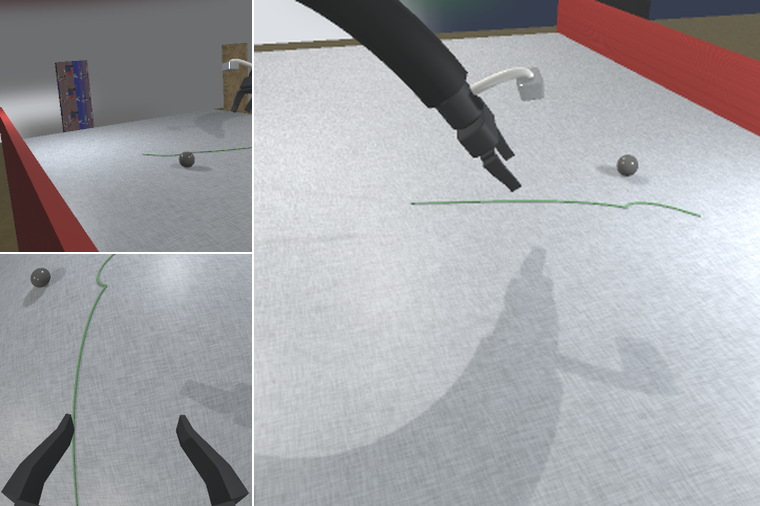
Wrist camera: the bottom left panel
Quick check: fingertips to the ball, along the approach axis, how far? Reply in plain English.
7.9 in along the approach axis.
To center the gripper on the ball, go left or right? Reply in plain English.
Left for the ball.
